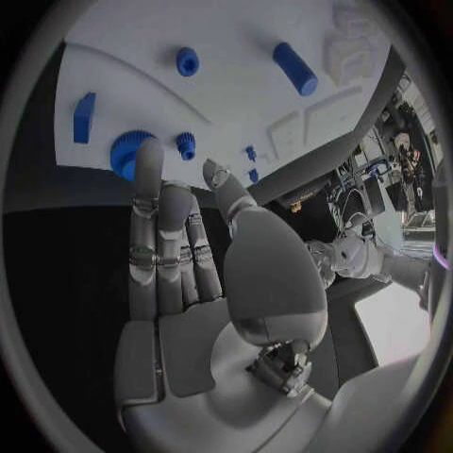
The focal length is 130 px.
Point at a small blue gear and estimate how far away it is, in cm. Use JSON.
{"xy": [185, 143], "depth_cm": 12.2}
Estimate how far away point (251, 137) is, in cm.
16.6
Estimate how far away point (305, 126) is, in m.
0.16
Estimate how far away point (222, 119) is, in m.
0.12
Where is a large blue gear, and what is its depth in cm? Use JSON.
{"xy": [124, 151], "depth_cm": 9.6}
